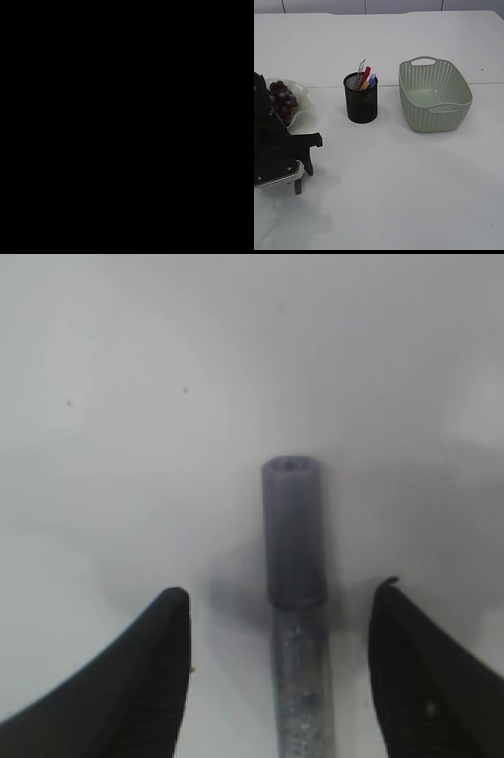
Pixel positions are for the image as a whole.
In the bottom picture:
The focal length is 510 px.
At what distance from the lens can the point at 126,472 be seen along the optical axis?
122mm

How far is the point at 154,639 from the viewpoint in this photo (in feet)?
0.310

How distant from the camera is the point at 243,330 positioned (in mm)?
103

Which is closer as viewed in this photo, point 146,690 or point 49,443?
point 146,690

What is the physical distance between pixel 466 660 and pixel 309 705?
0.049 meters

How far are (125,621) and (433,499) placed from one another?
8.5 centimetres

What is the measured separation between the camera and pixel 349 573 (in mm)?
119

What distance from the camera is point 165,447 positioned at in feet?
0.385

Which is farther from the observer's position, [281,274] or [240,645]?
[240,645]

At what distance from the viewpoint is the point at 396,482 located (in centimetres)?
10.8

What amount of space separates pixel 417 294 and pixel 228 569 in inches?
2.88

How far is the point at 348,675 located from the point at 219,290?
0.312 ft

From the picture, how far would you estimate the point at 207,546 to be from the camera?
12.5cm

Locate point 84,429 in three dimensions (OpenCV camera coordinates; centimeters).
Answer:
(-3.9, -1.8, 12.0)

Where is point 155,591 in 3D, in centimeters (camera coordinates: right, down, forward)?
(-2.5, 2.2, 13.5)

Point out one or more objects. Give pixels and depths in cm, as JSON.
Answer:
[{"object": "glitter glue tube", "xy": [295, 602], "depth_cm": 11.1}]

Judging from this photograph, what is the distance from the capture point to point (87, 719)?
71 millimetres
